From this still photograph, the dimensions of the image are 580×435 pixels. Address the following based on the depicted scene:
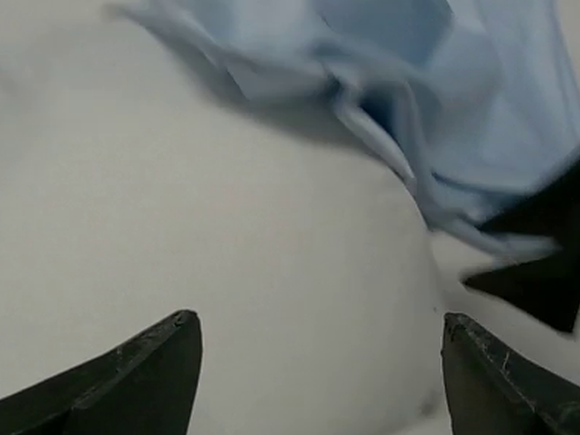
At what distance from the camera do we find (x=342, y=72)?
11.64 inches

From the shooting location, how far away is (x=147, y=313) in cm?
25.1

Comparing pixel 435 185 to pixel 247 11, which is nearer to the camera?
pixel 247 11

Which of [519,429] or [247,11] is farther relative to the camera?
[247,11]

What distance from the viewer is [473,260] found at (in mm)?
518

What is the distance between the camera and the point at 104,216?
259 millimetres

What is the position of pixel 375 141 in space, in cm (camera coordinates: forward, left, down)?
(32.4, -4.8, -4.2)

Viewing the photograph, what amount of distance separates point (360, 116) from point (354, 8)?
0.282 feet

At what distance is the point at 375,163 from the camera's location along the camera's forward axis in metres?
0.334

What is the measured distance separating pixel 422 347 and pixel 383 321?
1.82 inches

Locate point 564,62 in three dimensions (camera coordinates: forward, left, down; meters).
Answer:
(0.624, -0.304, -0.172)

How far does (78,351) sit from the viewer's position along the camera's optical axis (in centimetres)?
23.8

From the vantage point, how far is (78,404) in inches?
3.39

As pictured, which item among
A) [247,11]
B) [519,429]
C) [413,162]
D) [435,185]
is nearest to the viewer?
[519,429]

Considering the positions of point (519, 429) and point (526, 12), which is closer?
point (519, 429)

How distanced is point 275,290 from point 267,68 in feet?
0.350

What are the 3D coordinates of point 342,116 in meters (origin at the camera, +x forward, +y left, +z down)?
(0.312, -0.029, -0.053)

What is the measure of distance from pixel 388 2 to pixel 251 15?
0.121 metres

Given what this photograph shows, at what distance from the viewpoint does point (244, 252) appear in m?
0.275

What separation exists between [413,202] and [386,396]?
0.397 feet

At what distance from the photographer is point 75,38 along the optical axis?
288mm

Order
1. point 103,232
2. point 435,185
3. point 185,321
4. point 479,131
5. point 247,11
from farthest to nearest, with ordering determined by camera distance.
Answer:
point 479,131, point 435,185, point 247,11, point 103,232, point 185,321

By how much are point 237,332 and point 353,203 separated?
0.098 metres
